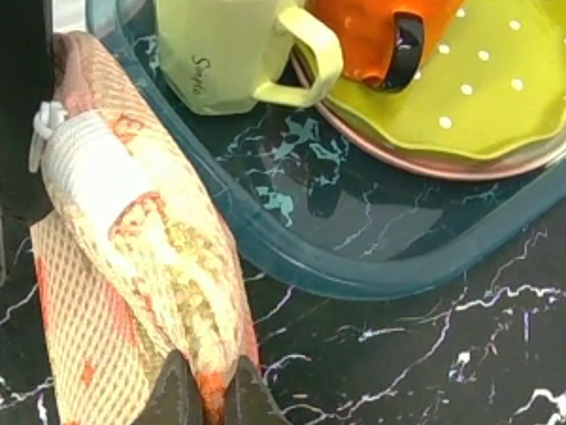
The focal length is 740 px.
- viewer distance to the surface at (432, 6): 39.6 centimeters
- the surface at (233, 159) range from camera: 44.4 centimeters
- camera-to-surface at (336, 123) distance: 44.9 centimeters
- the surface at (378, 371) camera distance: 40.3 centimeters
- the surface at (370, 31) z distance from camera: 41.2 centimeters
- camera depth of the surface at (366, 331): 41.2 centimeters
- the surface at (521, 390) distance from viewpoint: 41.4 centimeters
